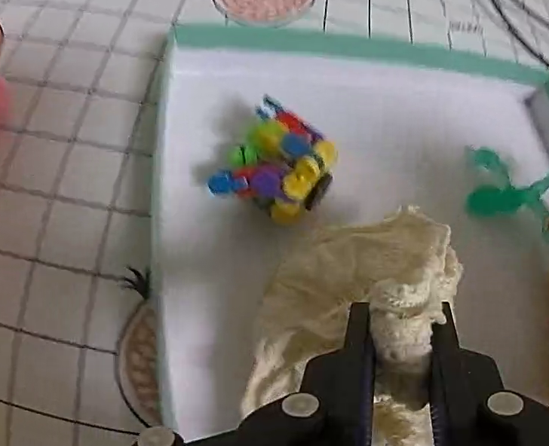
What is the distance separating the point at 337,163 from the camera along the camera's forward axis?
21.5 centimetres

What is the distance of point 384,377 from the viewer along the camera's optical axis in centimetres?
10.5

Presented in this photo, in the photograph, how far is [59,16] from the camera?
0.23 metres

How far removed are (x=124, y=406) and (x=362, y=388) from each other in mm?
111

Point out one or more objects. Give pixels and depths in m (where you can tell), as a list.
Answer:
- crumpled cream lace cloth (366,283)
- multicoloured bead toy (275,170): 0.172 m

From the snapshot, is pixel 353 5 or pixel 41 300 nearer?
pixel 41 300

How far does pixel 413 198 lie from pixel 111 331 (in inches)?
5.84

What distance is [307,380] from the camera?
9.0 cm

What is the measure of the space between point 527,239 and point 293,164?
0.14m

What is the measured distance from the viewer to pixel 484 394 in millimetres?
77

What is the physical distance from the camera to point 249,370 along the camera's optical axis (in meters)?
0.17

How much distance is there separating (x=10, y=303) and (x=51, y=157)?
0.07m

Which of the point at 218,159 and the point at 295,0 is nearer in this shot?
the point at 218,159

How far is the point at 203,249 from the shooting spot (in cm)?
18.7

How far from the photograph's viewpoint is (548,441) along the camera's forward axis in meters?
0.06

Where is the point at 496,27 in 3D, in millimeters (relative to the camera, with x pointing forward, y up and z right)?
(299, 150, 162)

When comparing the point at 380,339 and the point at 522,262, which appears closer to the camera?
the point at 380,339

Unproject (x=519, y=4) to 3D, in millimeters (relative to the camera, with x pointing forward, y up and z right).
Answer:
(318, 187, 197)
